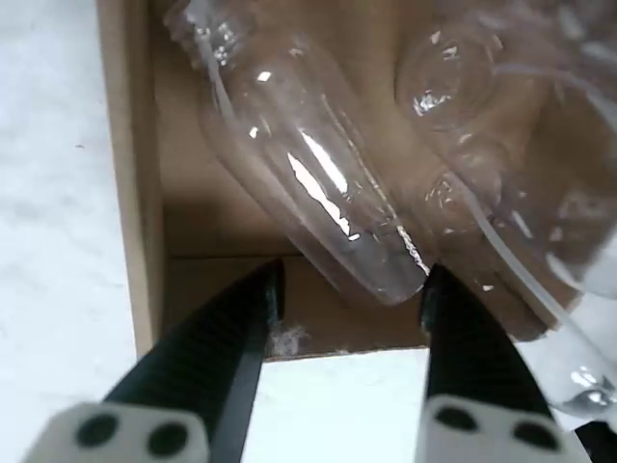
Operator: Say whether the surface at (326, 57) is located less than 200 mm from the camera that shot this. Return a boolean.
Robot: true
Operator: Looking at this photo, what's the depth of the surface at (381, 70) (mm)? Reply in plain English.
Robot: The camera is 150 mm from the surface at (381, 70).
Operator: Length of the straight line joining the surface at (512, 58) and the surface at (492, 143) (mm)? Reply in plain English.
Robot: Somewhere around 33 mm.
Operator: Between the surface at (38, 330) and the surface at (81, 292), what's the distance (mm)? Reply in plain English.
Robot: The distance is about 24 mm.
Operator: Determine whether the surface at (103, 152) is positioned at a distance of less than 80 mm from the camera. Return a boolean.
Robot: false
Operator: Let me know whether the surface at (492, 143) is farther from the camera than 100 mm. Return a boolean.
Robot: true
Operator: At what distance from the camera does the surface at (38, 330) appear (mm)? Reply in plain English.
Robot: Estimated at 170 mm.
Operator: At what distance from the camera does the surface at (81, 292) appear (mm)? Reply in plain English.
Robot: Estimated at 167 mm.
